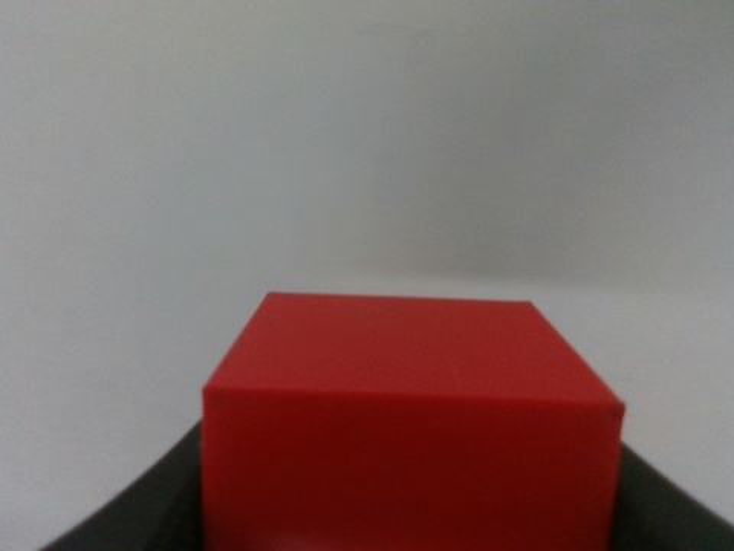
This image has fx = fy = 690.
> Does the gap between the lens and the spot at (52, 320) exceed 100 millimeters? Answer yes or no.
Yes.
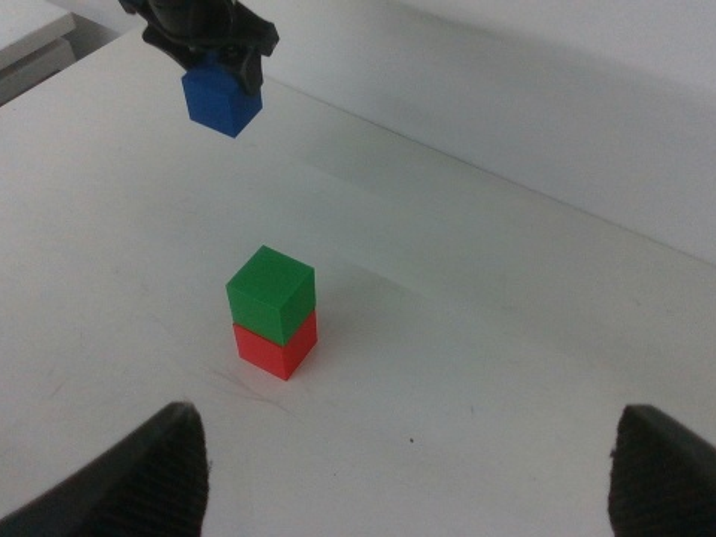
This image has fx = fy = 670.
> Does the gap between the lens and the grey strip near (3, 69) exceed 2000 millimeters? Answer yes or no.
No.
